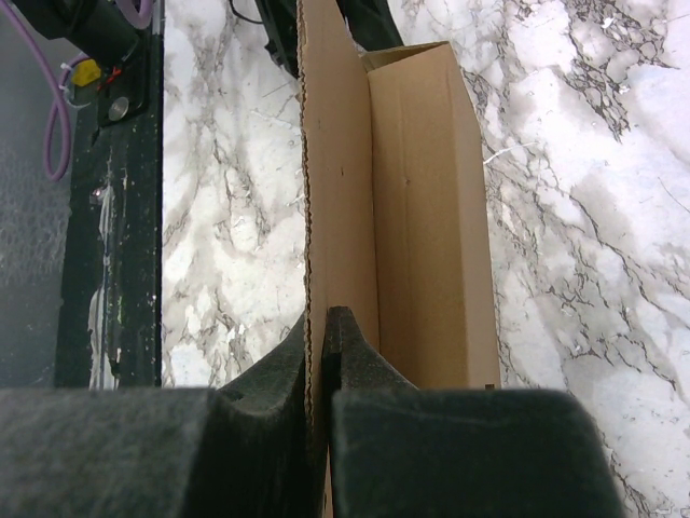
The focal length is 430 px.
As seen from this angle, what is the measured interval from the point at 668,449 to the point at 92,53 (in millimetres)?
614

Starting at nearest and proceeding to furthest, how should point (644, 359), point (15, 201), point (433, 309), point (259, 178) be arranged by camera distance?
point (433, 309)
point (644, 359)
point (259, 178)
point (15, 201)

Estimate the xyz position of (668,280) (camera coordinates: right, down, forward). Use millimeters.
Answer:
(182, 11, 237)

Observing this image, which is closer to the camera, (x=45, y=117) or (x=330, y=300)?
(x=330, y=300)

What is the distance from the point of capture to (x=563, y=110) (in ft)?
0.94

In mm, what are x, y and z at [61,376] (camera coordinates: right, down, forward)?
(-271, 109, 399)

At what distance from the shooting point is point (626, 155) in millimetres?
263

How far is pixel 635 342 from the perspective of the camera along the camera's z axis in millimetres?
236

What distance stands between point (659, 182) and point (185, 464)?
30.5 cm

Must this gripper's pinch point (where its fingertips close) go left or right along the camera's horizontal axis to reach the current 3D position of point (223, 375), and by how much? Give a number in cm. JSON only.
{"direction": "left", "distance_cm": 9.0}

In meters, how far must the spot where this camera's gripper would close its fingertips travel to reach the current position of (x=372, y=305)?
0.05

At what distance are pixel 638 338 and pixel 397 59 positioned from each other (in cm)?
21.1

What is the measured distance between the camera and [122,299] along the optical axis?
400 millimetres

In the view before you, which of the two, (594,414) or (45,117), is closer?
(594,414)

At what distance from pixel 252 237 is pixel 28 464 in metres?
0.34

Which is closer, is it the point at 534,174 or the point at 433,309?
the point at 433,309

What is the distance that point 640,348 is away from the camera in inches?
9.20

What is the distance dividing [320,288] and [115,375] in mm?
343

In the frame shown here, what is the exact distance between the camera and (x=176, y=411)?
3.3cm

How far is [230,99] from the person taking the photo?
0.42 metres

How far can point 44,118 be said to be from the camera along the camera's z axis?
540mm

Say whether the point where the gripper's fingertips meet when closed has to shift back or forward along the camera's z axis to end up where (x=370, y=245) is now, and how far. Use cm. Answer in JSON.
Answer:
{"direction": "forward", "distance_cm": 5.3}

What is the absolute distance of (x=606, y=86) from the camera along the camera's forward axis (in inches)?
11.01

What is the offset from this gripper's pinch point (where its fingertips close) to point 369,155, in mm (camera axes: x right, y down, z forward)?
(18, -71, 65)

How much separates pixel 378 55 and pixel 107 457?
259 mm

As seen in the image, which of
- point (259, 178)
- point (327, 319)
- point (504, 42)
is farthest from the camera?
point (259, 178)

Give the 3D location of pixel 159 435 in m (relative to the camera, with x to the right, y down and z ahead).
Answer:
(-0.014, 0.013, 0.032)
